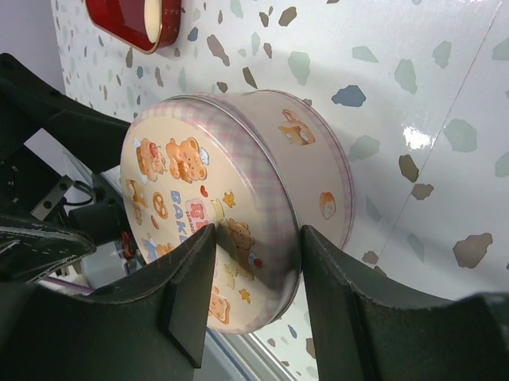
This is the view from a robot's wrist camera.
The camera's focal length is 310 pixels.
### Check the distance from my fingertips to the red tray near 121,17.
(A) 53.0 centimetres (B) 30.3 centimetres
(B) 30.3 centimetres

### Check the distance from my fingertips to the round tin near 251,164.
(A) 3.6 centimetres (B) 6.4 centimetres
(A) 3.6 centimetres

